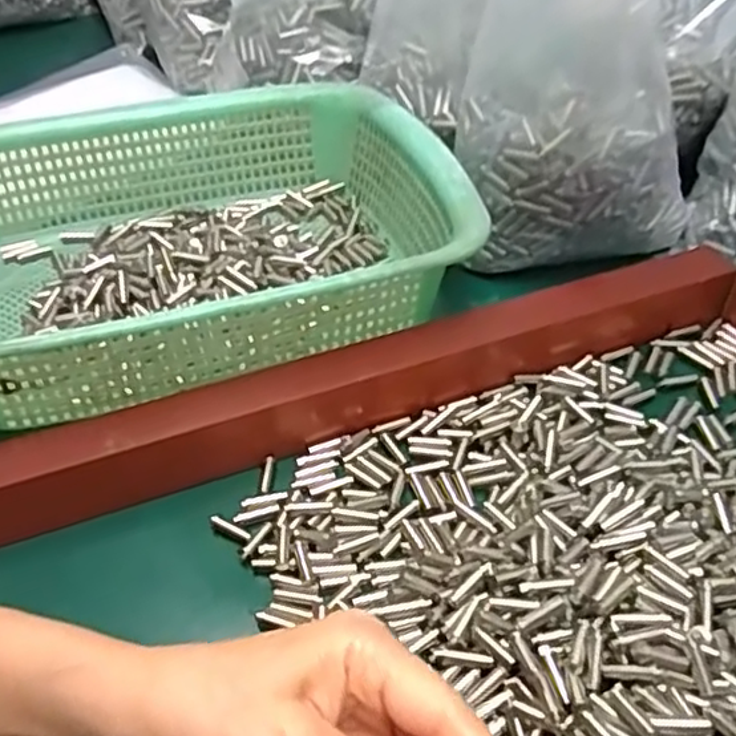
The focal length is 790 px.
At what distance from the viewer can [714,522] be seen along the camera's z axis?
33.7 cm

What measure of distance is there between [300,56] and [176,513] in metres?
0.345

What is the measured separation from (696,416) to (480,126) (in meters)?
0.194

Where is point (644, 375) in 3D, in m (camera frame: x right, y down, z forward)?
(0.145, 0.004, 0.416)

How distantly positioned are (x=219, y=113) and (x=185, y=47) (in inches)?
7.17

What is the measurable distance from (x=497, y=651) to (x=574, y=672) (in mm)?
29

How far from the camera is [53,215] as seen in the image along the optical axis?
502mm

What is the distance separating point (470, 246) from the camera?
37.8cm

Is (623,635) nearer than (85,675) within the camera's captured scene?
No

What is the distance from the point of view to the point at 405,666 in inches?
9.15

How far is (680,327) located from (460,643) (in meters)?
0.233

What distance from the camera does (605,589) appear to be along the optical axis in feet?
0.991

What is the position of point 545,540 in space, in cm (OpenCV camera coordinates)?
(7.4, 7.2, 32.9)

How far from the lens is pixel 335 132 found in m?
0.528

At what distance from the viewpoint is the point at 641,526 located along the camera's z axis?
0.331 meters

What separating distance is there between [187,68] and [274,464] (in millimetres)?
420

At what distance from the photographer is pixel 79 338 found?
12.97 inches

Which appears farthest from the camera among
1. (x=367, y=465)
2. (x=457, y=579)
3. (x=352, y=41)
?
(x=352, y=41)

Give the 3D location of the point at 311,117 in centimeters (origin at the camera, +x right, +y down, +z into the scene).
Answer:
(-3.7, -16.6, 52.5)

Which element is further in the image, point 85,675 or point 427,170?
point 427,170

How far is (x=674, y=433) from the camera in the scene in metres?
0.383

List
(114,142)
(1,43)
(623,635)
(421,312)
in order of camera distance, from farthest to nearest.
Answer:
1. (1,43)
2. (114,142)
3. (421,312)
4. (623,635)

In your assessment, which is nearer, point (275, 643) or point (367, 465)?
point (275, 643)
